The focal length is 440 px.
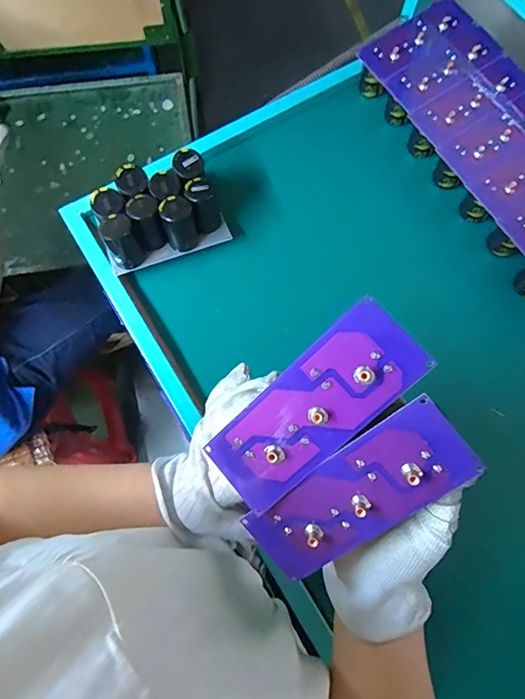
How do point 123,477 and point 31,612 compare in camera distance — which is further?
point 123,477

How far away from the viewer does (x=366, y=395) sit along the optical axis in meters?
0.25

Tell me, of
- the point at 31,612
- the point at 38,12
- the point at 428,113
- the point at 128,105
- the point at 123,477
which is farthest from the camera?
the point at 128,105

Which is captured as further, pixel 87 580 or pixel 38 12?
pixel 38 12

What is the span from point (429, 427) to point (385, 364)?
0.135ft

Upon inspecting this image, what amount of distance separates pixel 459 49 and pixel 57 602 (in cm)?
67.0

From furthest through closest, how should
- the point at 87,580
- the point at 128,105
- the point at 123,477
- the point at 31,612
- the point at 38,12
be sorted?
the point at 128,105
the point at 38,12
the point at 123,477
the point at 87,580
the point at 31,612

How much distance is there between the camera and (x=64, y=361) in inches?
33.32

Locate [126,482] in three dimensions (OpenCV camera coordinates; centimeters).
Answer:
(-10.9, 10.6, 35.0)

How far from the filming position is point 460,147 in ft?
1.64

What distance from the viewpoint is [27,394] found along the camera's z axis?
0.82 meters

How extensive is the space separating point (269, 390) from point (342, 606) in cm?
16.1

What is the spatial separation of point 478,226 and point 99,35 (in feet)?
3.57

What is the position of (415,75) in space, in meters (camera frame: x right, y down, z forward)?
(0.186, -0.332, 0.531)

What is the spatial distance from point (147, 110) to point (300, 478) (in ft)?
3.99

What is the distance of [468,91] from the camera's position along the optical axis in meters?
0.51

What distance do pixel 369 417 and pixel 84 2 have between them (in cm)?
122.8

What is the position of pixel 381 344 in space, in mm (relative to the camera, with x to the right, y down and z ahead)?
(67, -3, 246)

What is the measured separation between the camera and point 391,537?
27.5 cm

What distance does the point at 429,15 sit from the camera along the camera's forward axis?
1.789ft

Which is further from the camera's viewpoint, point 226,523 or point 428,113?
point 428,113

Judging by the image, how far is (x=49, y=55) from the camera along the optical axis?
111.7 centimetres

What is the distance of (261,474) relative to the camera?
0.26 meters
